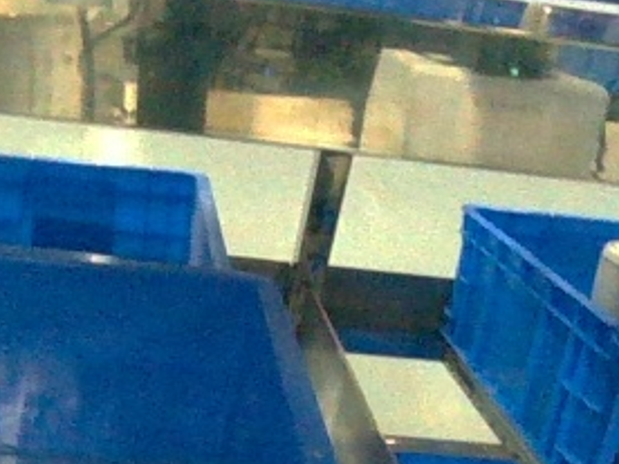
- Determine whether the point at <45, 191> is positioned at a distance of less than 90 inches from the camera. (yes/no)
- Yes
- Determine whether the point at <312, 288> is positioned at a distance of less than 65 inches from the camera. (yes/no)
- Yes
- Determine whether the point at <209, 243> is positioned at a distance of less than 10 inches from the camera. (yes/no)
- No
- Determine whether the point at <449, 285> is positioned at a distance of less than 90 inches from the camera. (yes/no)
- Yes
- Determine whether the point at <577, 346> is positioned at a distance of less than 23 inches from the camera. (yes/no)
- No
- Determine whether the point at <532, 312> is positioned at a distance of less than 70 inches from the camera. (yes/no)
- Yes
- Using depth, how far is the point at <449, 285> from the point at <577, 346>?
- 14.1 inches
